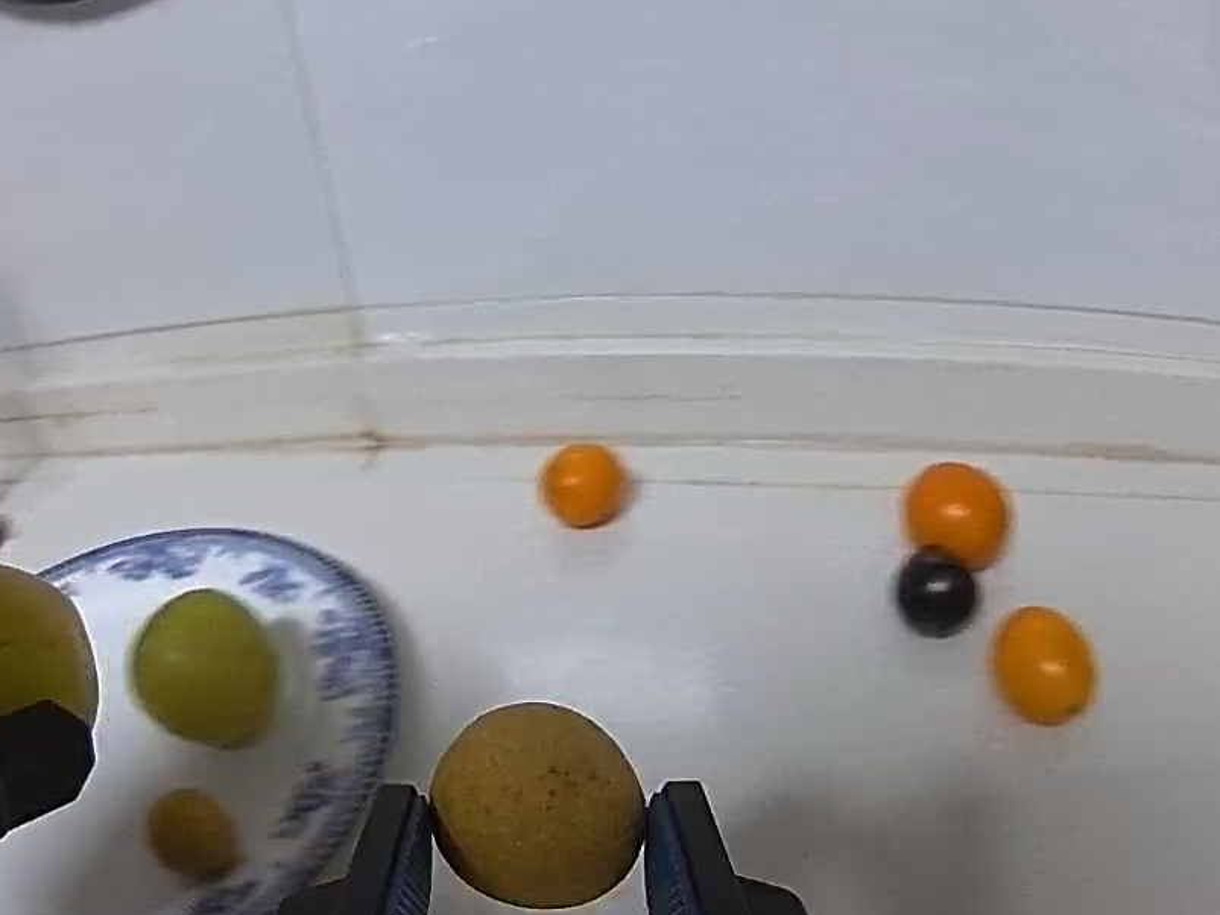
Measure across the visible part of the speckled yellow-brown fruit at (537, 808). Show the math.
True span ≈ 2.8 cm
Opposite edges: (537, 702), (537, 911)
Span in the image = 911 - 702 = 209 px
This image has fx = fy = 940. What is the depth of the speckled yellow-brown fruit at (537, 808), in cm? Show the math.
Depth = focal length · true span / span in the image = 940 · 2.8 / 209 = 12.6 cm
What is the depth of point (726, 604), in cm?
31.8
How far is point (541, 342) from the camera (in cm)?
39.1
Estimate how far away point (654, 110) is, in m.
0.32
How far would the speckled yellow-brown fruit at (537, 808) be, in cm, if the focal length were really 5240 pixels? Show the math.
Depth = focal length · true span / span in the image = 5240 · 2.8 / 209 = 70.2 cm
